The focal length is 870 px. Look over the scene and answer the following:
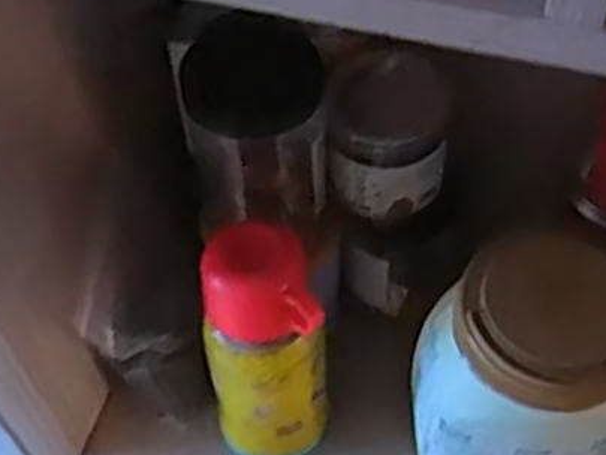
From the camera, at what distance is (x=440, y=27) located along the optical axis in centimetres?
27.7

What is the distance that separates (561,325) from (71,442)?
0.380 meters

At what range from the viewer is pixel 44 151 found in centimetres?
51.7

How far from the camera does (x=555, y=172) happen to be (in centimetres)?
60.4

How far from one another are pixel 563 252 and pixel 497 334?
0.209ft

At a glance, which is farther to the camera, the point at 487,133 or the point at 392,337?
the point at 392,337

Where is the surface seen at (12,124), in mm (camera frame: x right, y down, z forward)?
(-154, -55, 480)

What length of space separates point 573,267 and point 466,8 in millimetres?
253

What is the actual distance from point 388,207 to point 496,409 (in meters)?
0.160

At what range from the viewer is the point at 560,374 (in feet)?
1.514

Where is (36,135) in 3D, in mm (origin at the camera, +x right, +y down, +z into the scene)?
(-149, -52, 507)

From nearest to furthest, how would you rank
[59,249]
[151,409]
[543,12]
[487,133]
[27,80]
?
[543,12] < [27,80] < [59,249] < [487,133] < [151,409]

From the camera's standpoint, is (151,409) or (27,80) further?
(151,409)

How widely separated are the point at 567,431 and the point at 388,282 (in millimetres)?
209

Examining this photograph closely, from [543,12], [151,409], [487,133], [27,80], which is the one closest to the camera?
[543,12]

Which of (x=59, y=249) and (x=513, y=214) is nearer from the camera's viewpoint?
(x=59, y=249)

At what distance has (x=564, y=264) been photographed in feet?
1.586

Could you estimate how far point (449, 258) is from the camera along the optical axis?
0.666 metres

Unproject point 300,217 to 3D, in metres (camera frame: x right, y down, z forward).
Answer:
(-0.001, -0.007, 0.599)

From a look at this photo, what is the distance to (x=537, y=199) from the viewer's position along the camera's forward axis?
62.1cm

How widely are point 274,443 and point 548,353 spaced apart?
0.237 meters

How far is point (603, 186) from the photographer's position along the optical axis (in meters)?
0.591

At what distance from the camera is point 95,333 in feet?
1.778
